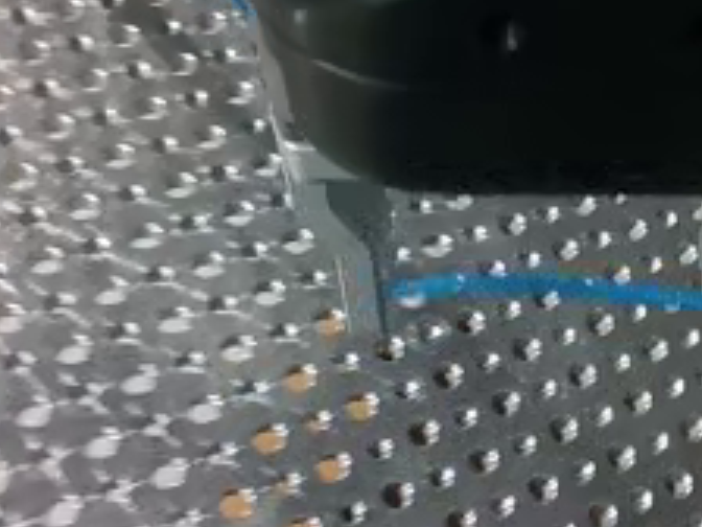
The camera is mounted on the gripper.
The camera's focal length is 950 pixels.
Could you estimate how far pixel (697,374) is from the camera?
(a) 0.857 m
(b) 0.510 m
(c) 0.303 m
c
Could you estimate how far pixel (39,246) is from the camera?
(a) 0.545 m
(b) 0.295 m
b
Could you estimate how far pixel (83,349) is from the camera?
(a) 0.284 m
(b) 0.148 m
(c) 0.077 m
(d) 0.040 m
a
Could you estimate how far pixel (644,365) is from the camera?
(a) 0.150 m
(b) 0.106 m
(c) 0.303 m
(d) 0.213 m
c
